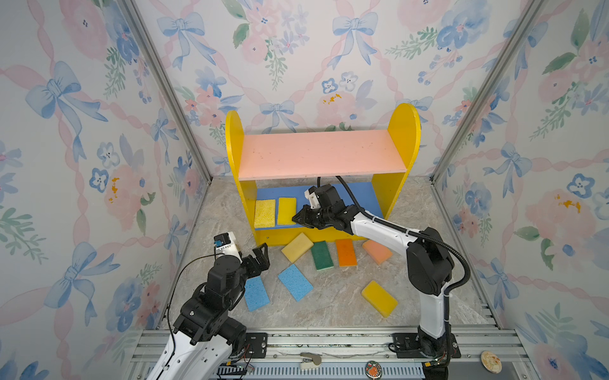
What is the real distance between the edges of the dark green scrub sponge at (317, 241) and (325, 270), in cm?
12.0
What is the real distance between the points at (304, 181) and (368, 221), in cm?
63.5
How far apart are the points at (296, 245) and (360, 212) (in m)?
0.38
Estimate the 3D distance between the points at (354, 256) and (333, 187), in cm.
36.1
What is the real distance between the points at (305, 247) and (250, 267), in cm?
35.2
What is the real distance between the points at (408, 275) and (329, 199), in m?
0.29
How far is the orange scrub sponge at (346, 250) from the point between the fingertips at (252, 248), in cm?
40.2
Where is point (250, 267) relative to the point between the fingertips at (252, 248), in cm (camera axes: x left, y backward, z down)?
-1.8, 10.1, 2.9
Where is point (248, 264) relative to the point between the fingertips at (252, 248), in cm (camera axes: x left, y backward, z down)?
-1.3, 10.4, 2.1
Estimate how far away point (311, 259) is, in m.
0.94
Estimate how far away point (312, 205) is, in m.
0.81
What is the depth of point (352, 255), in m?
0.94
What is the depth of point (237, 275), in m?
0.53
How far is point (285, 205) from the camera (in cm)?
91.4
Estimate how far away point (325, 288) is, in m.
0.88
